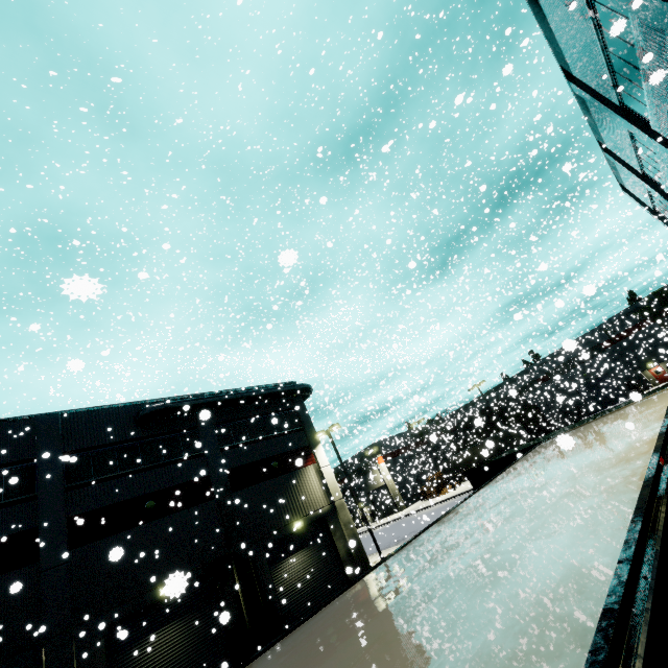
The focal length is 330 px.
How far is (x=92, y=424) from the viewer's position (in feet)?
62.4

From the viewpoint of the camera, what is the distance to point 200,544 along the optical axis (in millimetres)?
18484

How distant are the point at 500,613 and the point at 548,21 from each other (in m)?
16.7

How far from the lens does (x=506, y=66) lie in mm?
3506

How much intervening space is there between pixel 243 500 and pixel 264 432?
16.3 ft

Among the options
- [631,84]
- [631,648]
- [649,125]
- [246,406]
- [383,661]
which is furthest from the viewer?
[246,406]

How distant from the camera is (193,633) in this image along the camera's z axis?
16.4 meters

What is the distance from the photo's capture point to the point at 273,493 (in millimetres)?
22469

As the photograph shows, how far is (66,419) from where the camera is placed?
1847 centimetres

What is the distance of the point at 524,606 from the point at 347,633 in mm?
1292

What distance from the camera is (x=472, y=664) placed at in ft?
4.19

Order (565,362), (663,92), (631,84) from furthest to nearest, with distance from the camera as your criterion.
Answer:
(565,362) > (631,84) > (663,92)

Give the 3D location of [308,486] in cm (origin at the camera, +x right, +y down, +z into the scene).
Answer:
(-185, 1106, 2416)

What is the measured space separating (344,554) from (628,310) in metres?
53.7

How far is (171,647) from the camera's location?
15.7m

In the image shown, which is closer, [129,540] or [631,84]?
[631,84]

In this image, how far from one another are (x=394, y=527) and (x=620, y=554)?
149ft

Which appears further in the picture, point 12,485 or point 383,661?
point 12,485

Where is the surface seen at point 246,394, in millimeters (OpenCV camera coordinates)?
(-6352, 4374, 24344)

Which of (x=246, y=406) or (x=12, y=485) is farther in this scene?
(x=246, y=406)

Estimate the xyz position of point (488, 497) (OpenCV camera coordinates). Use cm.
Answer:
(202, 213, 436)

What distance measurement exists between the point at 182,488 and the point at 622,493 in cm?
2199

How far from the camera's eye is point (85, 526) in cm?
1630
